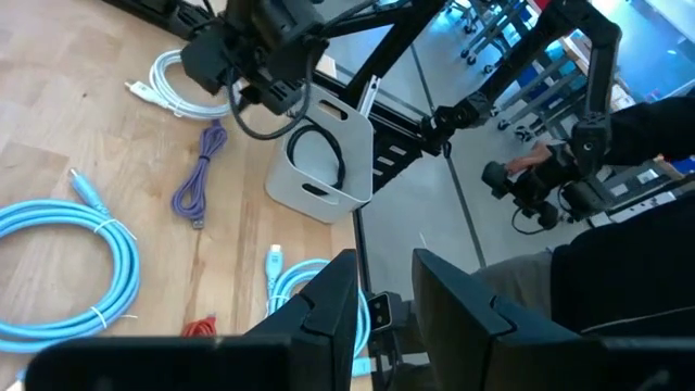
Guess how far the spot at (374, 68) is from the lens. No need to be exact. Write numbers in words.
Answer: six hundred forty-six millimetres
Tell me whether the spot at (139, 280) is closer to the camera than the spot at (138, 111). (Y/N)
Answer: Y
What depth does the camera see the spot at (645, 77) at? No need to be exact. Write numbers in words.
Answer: three thousand six hundred eight millimetres
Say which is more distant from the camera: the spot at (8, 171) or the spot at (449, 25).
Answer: the spot at (449, 25)
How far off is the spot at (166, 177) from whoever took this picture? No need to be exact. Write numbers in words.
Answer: four hundred twenty-one millimetres
